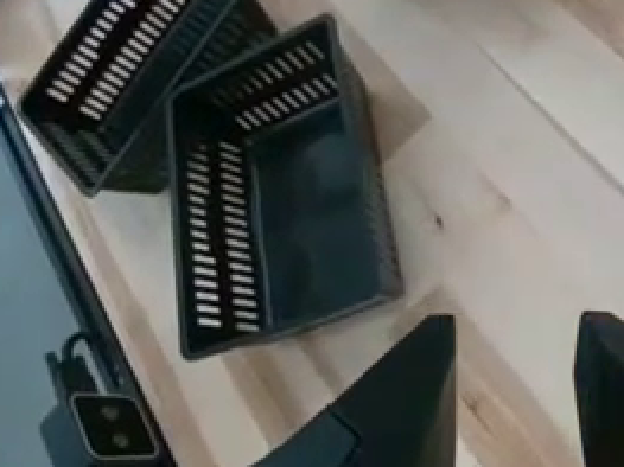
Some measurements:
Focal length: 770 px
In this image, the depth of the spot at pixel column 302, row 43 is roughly 0.412 meters.
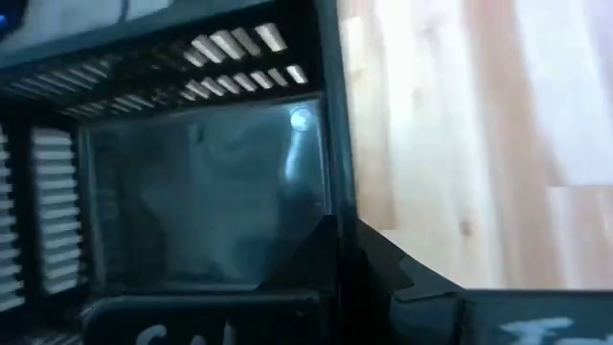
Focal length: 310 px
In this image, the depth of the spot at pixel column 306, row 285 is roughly 0.060 meters.
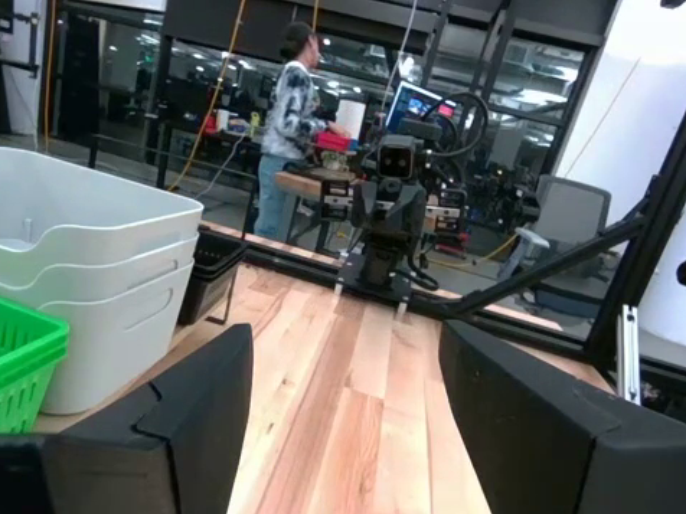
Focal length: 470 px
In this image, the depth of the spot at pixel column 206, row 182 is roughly 3.448 meters.
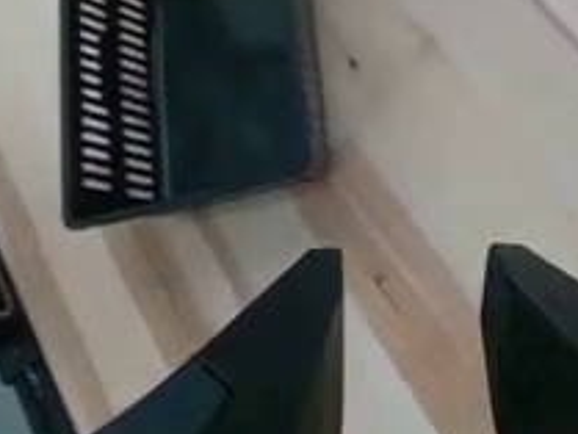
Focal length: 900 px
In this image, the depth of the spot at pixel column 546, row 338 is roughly 0.082 meters.
